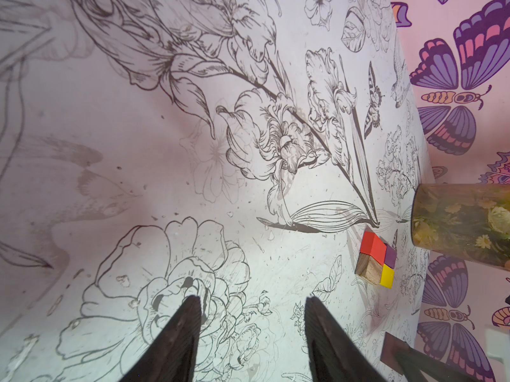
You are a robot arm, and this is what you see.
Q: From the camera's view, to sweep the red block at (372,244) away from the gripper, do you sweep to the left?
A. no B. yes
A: A. no
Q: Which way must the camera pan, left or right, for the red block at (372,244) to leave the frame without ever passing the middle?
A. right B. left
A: B. left
